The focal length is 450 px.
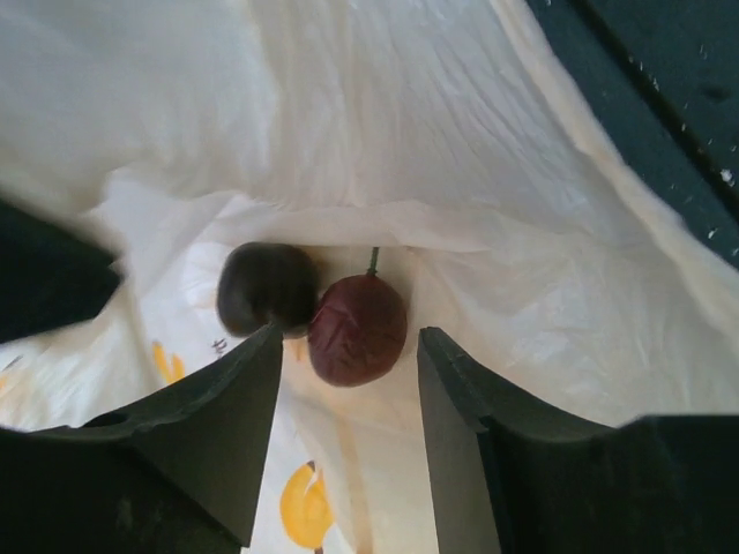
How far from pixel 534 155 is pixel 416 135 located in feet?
0.21

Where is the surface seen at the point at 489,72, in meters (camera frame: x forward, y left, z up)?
(0.219, -0.057, 0.103)

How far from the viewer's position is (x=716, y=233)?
0.19 metres

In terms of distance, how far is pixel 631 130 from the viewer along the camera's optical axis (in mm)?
195

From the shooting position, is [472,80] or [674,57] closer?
[674,57]

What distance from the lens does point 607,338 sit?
217mm

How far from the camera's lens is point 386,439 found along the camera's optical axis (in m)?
0.29

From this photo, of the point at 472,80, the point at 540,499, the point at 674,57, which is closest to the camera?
the point at 540,499

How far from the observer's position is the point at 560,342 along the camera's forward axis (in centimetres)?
22.9

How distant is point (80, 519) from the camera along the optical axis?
5.1 centimetres

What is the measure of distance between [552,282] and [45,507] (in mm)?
219

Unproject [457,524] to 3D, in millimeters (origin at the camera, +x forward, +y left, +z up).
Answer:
(90, -17, -49)

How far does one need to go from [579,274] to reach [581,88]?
8.5cm

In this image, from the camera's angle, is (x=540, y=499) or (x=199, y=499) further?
(x=199, y=499)

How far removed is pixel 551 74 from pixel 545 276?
9.5 centimetres

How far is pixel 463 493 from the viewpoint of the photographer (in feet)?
0.27

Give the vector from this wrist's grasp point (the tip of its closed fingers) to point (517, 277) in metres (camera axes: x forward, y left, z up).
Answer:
(0.084, -0.081, 0.021)

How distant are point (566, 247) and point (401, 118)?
11.1 centimetres

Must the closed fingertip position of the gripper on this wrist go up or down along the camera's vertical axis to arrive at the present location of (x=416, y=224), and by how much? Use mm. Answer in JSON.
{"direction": "up", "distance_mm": 52}

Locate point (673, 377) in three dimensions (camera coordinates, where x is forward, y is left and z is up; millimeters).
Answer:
(206, -139, -44)

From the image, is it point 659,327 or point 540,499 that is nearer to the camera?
point 540,499

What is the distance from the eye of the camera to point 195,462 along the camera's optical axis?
7.6 cm

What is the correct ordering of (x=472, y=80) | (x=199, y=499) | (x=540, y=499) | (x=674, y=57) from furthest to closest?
(x=472, y=80) > (x=674, y=57) > (x=199, y=499) > (x=540, y=499)

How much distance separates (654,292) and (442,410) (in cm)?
15.1

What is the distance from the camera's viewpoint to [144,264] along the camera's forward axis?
0.40m

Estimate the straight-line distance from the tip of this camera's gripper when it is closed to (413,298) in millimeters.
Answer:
122

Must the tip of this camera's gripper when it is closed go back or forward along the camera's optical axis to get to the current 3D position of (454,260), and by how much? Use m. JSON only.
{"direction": "forward", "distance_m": 0.100}
